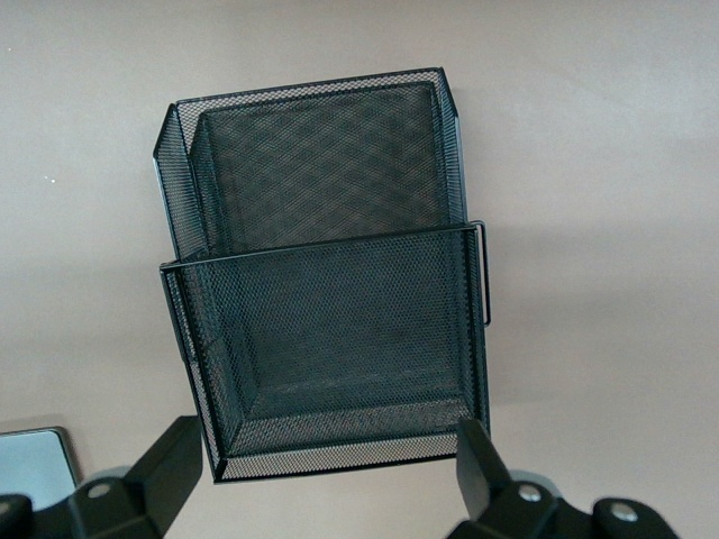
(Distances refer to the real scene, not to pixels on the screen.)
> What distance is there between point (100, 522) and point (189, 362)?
0.285 m
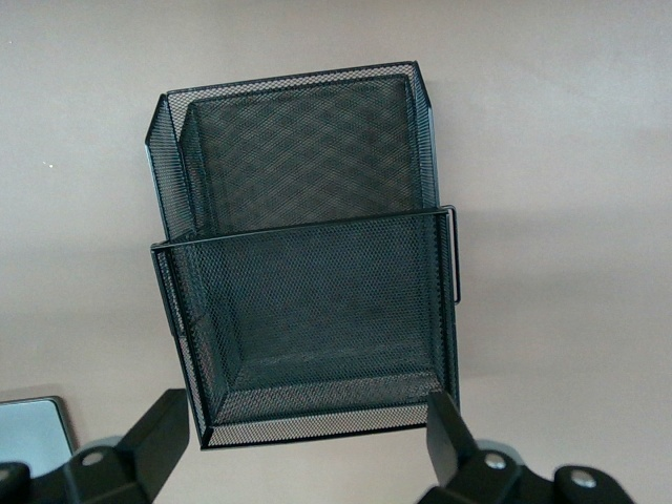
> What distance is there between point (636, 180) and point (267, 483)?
0.613 m
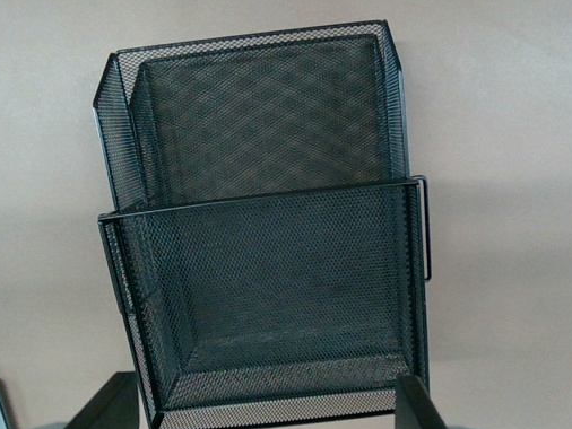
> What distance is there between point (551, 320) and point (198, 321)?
0.418 m
